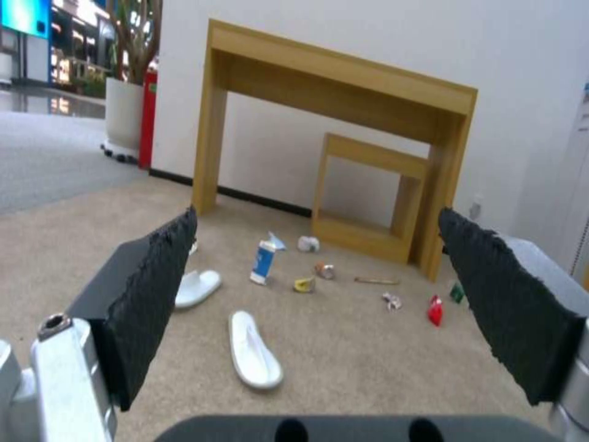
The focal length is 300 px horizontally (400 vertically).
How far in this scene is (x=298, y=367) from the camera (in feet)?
2.56

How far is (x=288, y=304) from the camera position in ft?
3.44

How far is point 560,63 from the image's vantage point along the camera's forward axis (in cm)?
196.7

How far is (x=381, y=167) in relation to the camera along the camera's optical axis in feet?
5.45

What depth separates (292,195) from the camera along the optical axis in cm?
217.9

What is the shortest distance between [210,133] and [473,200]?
185.8 cm

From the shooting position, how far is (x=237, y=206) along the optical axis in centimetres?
200.4

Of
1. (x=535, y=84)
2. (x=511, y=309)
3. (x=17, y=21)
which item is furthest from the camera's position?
(x=17, y=21)

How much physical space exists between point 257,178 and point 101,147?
5.122ft

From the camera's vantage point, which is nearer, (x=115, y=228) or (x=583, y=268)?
(x=115, y=228)

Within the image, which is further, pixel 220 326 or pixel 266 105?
pixel 266 105

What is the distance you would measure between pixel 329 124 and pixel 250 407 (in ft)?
5.66

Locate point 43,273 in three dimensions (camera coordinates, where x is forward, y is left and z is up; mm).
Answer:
(877, 745, -117)

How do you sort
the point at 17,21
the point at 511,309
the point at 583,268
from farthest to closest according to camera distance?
the point at 17,21, the point at 583,268, the point at 511,309

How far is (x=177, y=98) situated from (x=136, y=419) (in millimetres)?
1887

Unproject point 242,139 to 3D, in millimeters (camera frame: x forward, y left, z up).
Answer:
(2141, 366, 445)

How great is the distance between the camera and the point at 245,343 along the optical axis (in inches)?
30.00

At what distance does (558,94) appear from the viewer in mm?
1999

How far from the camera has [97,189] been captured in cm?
165.0

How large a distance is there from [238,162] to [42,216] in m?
1.18

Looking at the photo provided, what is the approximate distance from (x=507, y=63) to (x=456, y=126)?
2.885 feet

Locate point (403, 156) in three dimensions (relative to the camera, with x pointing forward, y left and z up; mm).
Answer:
(1644, -614, 272)
